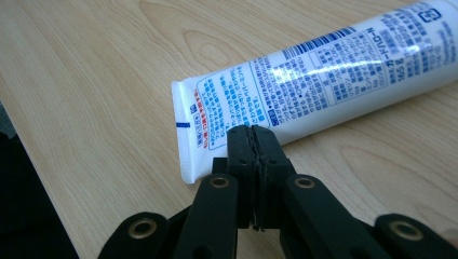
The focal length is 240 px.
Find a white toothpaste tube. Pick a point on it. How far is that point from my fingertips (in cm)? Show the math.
Where the fingertips would meet: pixel (247, 143), depth ≈ 11.2 cm
White toothpaste tube: pixel (300, 89), depth ≈ 10.9 cm
Ahead = object depth - fingertip depth = 10.9 - 11.2 = -0.3 cm
Right of the fingertips ≈ 2.5 cm
Down from the fingertips ≈ -2.5 cm
Total distance = sqrt(ahead^2 + right^2 + down^2) = sqrt((-0.3)^2 + 2.5^2 + (-2.5)^2) = 3.5 cm
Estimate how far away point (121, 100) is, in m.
0.15
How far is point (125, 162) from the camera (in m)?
0.14
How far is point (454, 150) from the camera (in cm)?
10.7
